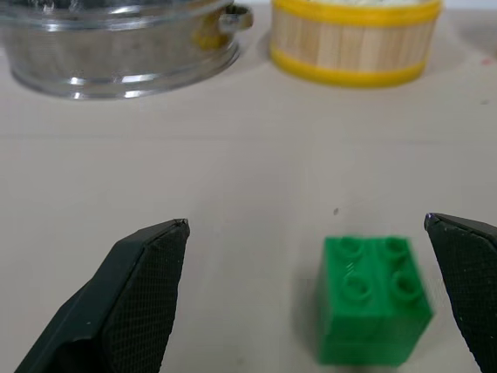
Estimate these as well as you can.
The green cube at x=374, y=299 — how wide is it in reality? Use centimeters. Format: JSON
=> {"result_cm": 3.1}
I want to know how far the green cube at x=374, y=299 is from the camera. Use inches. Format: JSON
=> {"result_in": 4.2}
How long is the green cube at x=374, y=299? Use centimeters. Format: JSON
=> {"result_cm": 4.8}
